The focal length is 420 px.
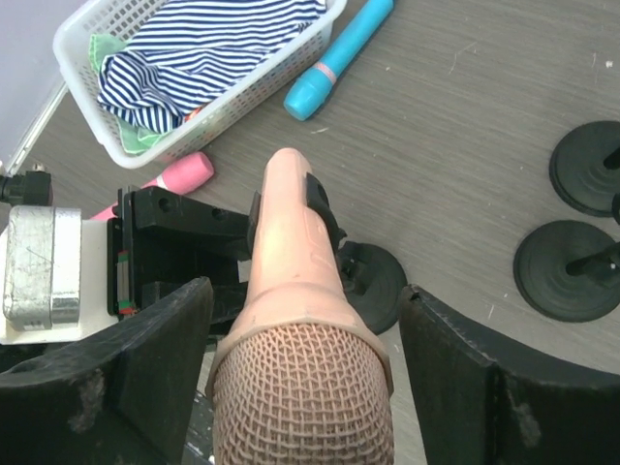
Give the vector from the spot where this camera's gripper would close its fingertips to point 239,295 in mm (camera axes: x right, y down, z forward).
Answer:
(-35, 14, 72)

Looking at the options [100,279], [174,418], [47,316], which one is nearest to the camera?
[174,418]

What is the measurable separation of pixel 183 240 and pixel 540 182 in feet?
1.40

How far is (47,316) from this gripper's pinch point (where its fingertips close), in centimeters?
9.3

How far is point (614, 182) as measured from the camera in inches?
17.70

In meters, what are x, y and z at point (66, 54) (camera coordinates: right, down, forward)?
(-0.327, -0.239, 0.562)

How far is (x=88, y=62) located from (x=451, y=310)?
63.8 cm

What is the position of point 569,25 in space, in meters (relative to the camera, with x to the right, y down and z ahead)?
(0.320, -0.255, 0.513)

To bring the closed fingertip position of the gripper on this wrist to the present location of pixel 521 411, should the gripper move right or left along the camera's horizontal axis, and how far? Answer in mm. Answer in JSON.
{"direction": "right", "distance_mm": 33}

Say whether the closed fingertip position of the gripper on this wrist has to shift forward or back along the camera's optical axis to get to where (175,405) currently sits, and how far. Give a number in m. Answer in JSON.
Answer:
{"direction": "back", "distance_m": 0.041}

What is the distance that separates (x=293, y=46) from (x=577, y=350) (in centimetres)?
45.7

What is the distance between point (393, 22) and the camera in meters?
0.57

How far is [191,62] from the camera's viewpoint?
55.6cm

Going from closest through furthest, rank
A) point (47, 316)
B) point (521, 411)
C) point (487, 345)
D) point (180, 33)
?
point (521, 411) < point (487, 345) < point (47, 316) < point (180, 33)

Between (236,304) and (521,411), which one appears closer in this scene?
(521,411)

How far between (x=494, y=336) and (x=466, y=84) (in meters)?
0.51

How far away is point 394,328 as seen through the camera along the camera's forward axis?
48.9 cm

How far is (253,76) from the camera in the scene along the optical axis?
0.48 m

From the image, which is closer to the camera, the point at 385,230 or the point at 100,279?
the point at 100,279

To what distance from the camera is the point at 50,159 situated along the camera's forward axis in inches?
26.19

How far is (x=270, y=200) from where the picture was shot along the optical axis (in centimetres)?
21.2

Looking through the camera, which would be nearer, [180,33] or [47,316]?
[47,316]

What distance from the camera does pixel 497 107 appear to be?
514 millimetres

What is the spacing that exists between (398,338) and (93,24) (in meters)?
0.58

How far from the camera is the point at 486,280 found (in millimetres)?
477

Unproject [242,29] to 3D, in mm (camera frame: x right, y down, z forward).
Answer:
(-89, -270, 558)

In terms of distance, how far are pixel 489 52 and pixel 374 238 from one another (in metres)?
0.28
